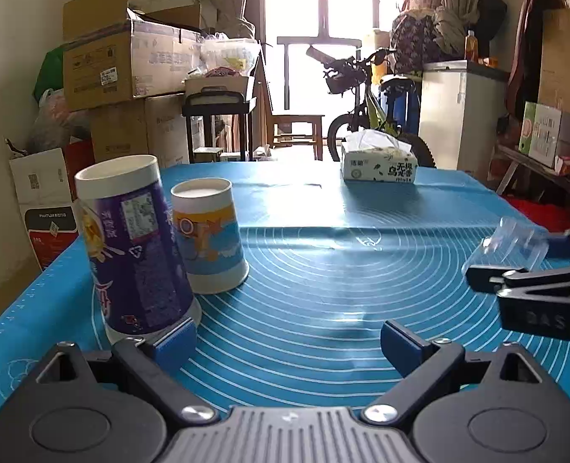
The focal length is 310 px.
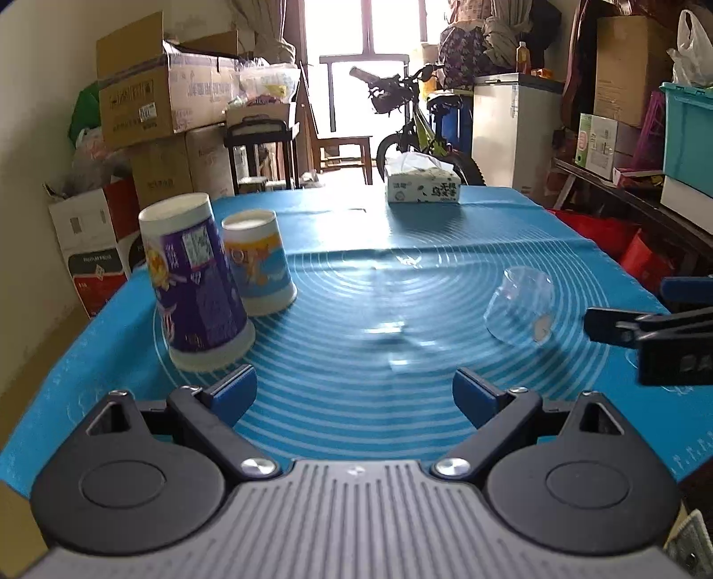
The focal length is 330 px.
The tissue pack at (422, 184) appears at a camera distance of 0.550 m.
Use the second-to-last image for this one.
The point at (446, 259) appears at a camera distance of 0.298 m.
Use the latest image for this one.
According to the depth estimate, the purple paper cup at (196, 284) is 0.208 m from the camera.
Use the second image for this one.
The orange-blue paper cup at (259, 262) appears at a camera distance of 0.278 m.
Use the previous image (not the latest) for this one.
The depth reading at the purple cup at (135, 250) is 0.168 m.
